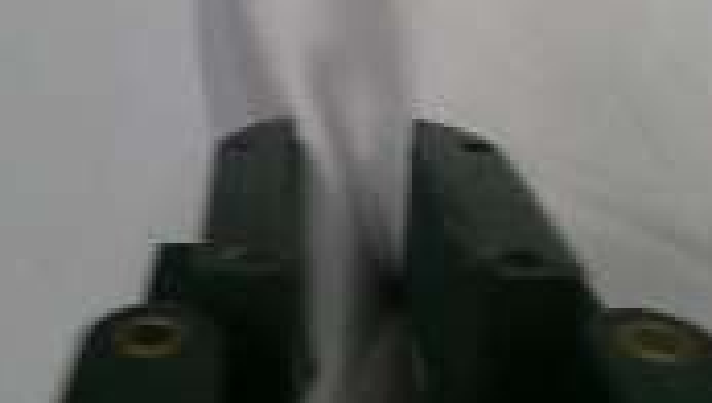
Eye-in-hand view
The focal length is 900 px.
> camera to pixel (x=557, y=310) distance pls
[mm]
Roughly 70 millimeters.
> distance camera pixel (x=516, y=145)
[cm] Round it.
Roughly 11 centimeters.
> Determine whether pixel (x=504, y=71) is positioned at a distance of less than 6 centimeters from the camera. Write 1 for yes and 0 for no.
0
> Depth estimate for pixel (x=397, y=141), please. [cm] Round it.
Roughly 10 centimeters.
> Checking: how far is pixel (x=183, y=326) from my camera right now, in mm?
Roughly 66 millimeters.
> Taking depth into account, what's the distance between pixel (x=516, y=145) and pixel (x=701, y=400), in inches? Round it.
Roughly 2 inches.
